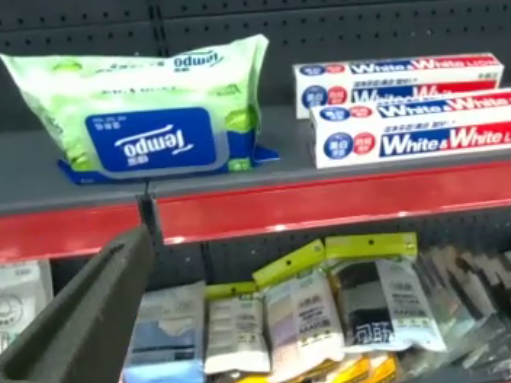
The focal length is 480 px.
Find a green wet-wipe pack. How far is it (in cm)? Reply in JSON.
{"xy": [145, 118], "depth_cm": 36.8}
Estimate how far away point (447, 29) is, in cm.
62.1
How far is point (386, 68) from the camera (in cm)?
47.0
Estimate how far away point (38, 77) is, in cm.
35.4
